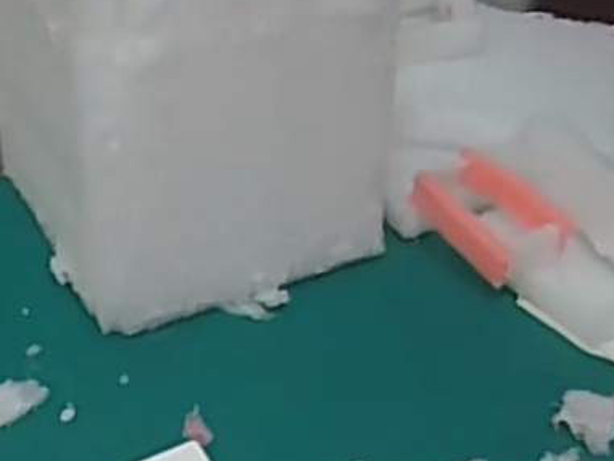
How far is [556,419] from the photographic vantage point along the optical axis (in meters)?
0.58

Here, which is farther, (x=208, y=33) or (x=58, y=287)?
(x=58, y=287)

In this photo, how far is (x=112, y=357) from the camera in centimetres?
58.8

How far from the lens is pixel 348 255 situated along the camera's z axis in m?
0.66

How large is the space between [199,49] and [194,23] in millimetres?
16

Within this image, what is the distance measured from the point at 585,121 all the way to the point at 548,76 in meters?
0.06

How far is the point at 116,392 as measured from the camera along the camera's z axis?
56.8 cm

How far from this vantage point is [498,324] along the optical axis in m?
0.65

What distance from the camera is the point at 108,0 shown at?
0.48 metres

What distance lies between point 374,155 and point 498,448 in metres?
0.19

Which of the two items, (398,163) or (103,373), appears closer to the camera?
(103,373)

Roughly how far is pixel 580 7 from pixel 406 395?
492 millimetres

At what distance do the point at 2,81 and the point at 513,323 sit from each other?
0.38 m

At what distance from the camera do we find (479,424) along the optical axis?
1.898 feet

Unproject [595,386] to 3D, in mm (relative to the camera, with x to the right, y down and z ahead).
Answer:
(170, 91, 604)

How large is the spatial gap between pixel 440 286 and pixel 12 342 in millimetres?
277

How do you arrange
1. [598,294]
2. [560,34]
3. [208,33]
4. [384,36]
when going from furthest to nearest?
[560,34] → [598,294] → [384,36] → [208,33]

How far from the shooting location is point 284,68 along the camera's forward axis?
55.1 centimetres

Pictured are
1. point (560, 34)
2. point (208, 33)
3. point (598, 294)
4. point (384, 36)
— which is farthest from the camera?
point (560, 34)

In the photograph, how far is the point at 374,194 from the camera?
0.64 metres

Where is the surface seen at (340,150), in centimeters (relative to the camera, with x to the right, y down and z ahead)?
(2.0, -4.9, 60.6)

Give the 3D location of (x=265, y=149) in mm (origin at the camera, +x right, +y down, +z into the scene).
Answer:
(-25, -48, 575)

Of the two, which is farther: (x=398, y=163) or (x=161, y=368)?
(x=398, y=163)
